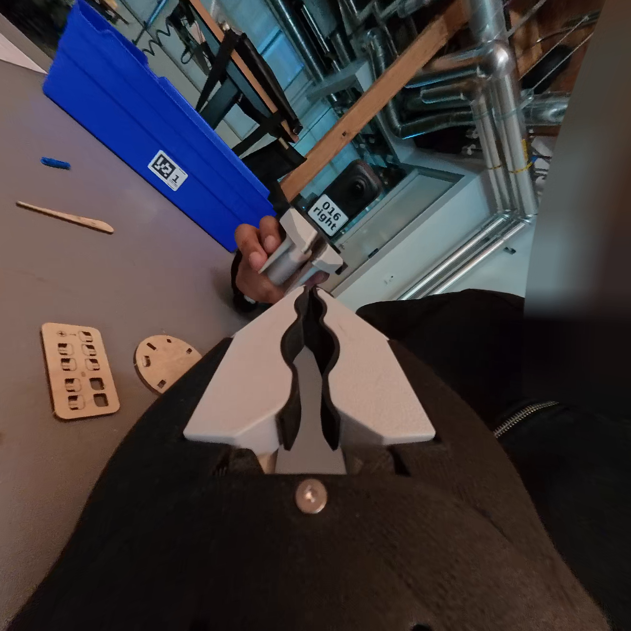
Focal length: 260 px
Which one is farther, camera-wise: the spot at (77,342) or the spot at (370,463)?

The spot at (77,342), by depth.

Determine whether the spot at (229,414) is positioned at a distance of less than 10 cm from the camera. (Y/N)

Y.

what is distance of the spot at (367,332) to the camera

9.9 cm or so.

